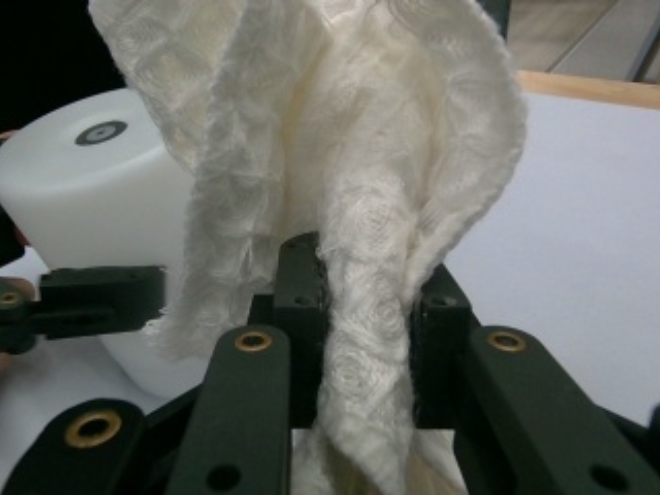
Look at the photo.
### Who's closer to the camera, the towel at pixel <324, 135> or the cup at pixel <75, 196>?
the towel

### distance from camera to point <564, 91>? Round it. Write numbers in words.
forty-two centimetres

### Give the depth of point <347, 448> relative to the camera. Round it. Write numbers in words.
seven centimetres

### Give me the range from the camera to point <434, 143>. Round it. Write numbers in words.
nine centimetres

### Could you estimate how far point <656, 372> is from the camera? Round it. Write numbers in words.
nineteen centimetres

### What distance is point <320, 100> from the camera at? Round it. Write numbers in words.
nine centimetres

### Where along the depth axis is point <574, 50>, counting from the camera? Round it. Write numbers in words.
two hundred ten centimetres

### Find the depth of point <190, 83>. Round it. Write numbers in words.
nine centimetres

